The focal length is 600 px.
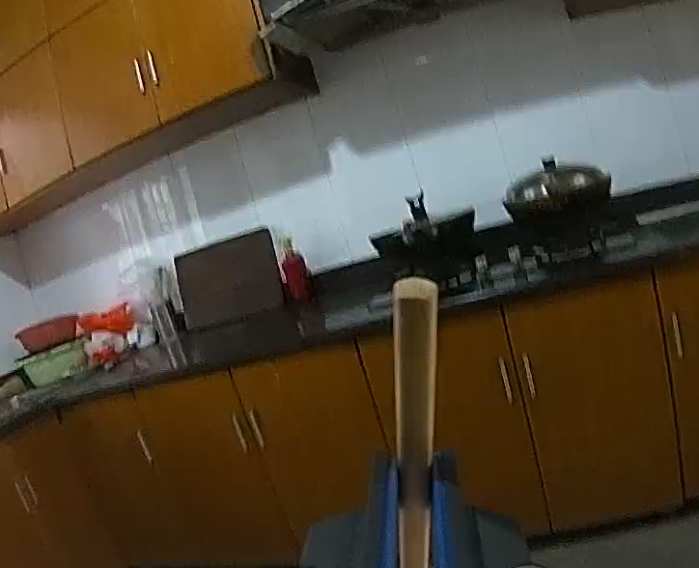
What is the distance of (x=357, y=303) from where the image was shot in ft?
5.734

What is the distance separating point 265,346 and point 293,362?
0.113 meters

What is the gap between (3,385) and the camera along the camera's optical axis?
216.7 cm

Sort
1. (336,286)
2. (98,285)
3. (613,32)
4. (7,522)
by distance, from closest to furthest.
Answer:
1. (7,522)
2. (613,32)
3. (336,286)
4. (98,285)

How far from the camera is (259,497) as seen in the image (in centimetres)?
168.1

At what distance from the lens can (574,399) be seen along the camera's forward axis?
1372 mm

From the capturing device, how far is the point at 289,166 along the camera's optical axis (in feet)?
6.802

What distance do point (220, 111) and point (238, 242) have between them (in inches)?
19.74

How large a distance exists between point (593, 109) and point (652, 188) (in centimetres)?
31.9

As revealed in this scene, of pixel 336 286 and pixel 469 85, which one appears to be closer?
pixel 469 85

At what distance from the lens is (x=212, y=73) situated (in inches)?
66.46

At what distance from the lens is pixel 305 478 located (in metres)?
1.623

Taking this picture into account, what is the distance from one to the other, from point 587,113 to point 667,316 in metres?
0.791

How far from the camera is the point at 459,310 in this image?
4.646ft

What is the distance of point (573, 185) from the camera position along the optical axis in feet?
4.819

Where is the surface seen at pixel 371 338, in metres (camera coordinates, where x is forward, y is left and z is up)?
(1.487, -0.054, -0.137)

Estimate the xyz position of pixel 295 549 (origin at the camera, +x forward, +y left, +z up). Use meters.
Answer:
(1.688, 0.178, -0.805)

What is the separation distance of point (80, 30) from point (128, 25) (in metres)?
0.226

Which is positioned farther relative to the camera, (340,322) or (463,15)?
(463,15)

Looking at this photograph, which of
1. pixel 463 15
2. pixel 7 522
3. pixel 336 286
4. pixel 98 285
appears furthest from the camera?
pixel 98 285

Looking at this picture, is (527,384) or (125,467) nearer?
(527,384)

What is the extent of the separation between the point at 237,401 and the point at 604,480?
103.1 cm

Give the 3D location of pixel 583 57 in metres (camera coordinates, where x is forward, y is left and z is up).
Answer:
(1.720, -0.738, 0.748)
